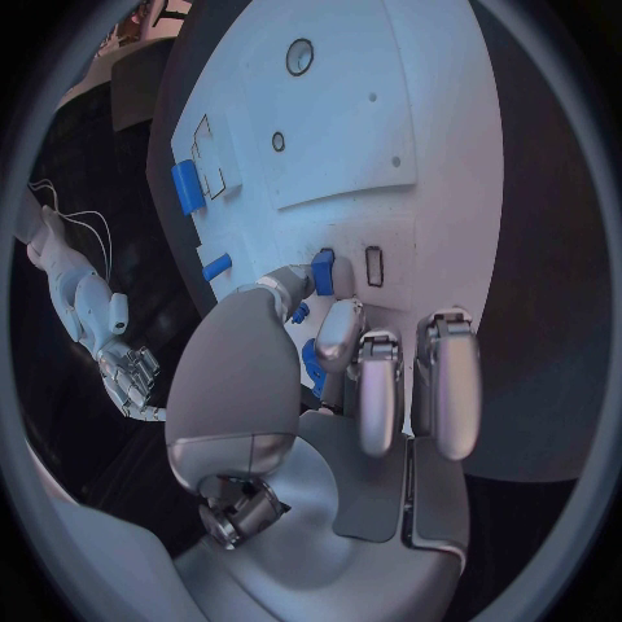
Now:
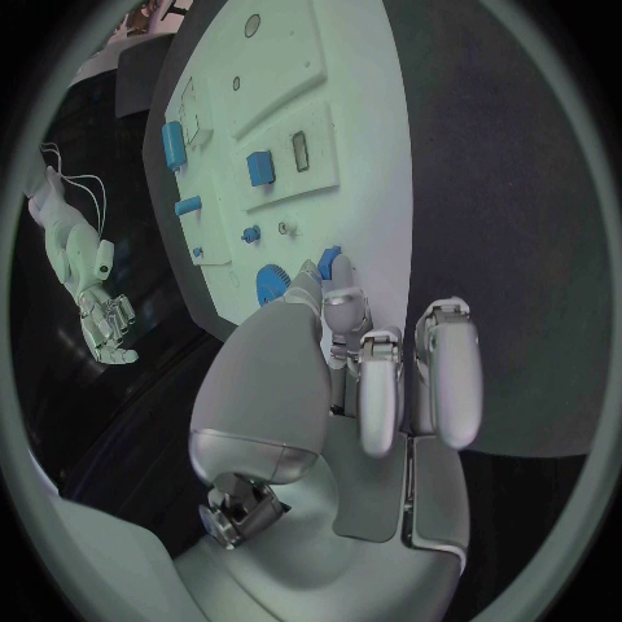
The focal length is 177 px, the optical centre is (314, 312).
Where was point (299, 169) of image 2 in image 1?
[370, 282]
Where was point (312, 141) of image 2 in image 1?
[391, 263]
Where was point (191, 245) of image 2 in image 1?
[216, 292]
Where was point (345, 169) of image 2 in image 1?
[420, 294]
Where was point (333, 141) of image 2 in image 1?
[413, 266]
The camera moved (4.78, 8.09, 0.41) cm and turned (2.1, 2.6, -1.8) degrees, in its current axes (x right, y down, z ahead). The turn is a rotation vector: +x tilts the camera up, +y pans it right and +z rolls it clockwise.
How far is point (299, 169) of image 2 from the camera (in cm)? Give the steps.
Match in image 1: (370, 282)
Lens distortion: too large to triangulate
Depth by eye ≈ 12.3 cm
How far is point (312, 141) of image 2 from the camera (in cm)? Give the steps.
Match in image 1: (391, 263)
Lens distortion: too large to triangulate
Depth by eye ≈ 10.8 cm
